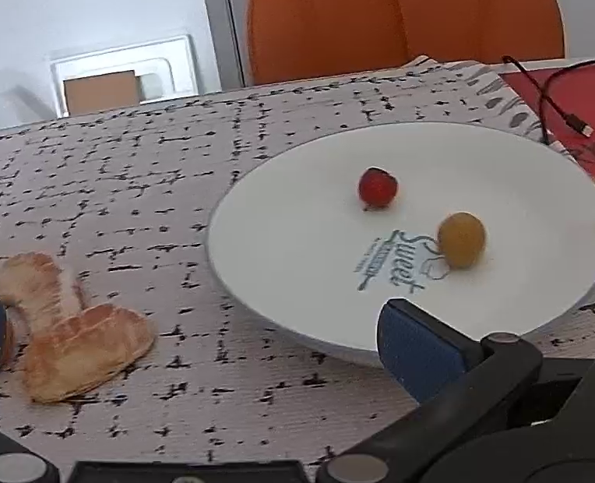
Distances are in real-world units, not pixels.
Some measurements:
> How far would I have to move to get from the spot at (467,121) to the spot at (68,156) in a straight line? No need to be exact.
343 mm
> Work out how far the spot at (502,376) is from the camera's viewpoint. No need to be exact.
83 mm
> I want to know how far the spot at (99,394) is from the camera. No need to be exact.
252 mm
> Estimate the camera's range to the spot at (467,121). No need to be exact.
448 mm
> Please identify which of the spot at (343,435) and the spot at (22,252) is nearest the camera.
the spot at (343,435)
